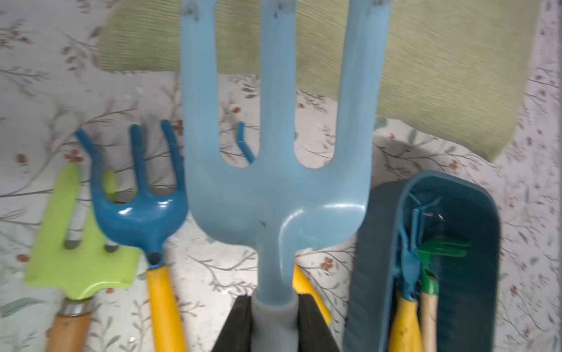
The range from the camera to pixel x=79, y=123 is 7.1 inches.
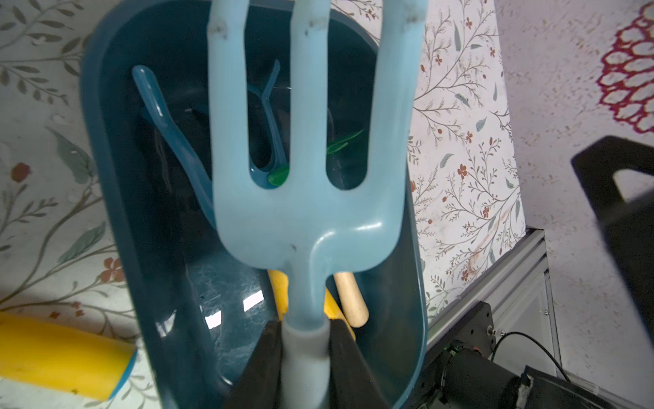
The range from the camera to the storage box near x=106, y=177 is 3.2 inches.
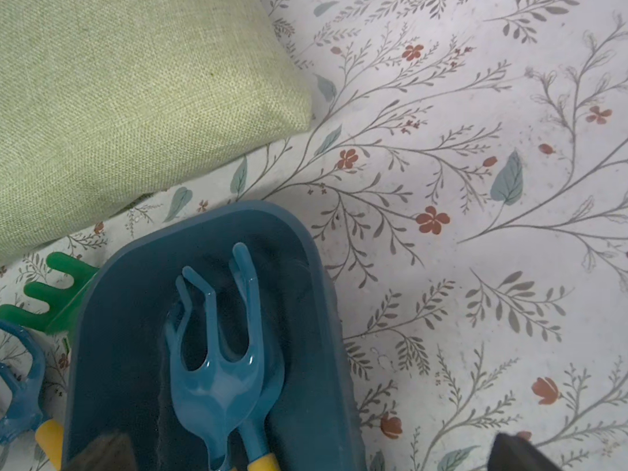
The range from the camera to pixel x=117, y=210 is 11.9 inches.
